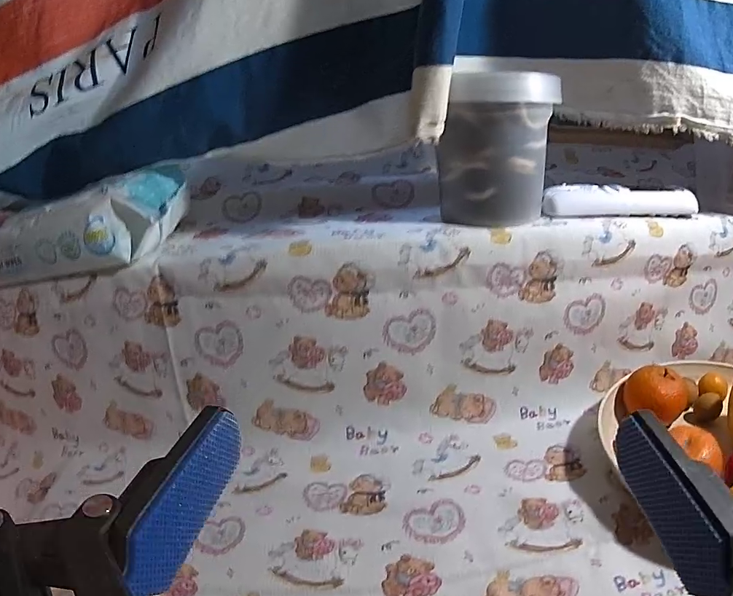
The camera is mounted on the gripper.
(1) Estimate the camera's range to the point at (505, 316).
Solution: The point at (505, 316) sits about 30.3cm away.
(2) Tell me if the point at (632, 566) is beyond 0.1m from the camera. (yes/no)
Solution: yes
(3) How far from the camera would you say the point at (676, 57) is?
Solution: I'd say 23.1cm.
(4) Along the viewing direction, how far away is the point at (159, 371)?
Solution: Approximately 30.4cm.
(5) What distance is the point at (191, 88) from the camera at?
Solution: Roughly 26.6cm.
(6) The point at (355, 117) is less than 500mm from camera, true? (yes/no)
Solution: yes
